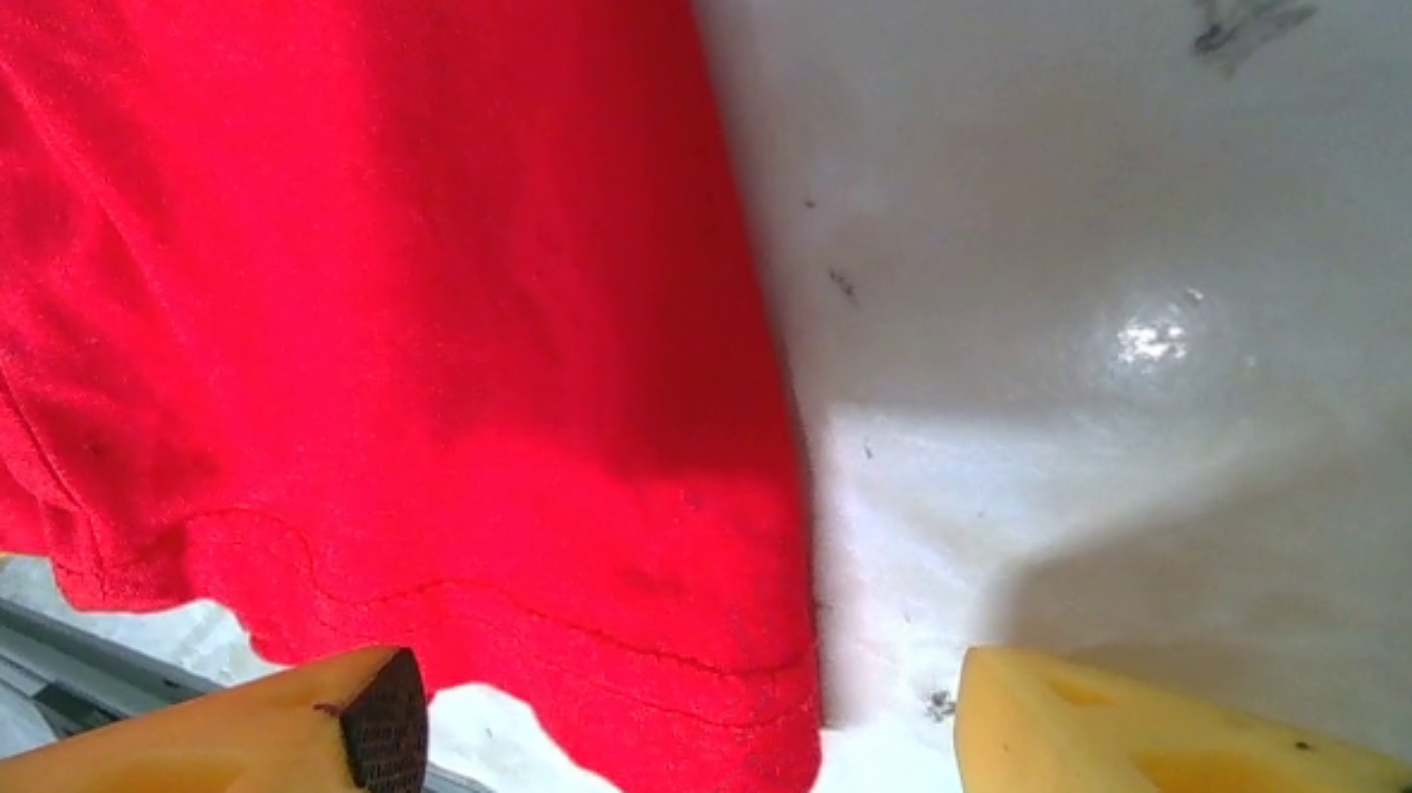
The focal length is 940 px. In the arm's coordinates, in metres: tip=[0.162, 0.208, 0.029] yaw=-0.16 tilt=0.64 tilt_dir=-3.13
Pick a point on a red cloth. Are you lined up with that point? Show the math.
Red cloth: at (340, 242)
Where the gripper would land, going straight down: (771, 597)
Offset right in the picture ~ -0.060 m
Offset up in the picture ~ 0.029 m
Picture right, in the arm's axes = (cos(yaw), sin(yaw)) = (cos(-0.16), sin(-0.16)) = (0.987, -0.159)
Picture up, in the arm's axes = (-sin(yaw), cos(yaw)) = (0.159, 0.987)
Move = offset right * picture right + offset up * picture up = -0.060 * (0.987, -0.159) + 0.029 * (0.159, 0.987) = (-0.055, 0.038) m
New position = tip + move = (0.162, 0.208) + (-0.055, 0.038) = (0.107, 0.246) m
Length of the move = sqrt((-0.055)**2 + 0.038**2) = 0.067 m
Lined up (within 0.02 m)? 0.067 >= 0.02, so no
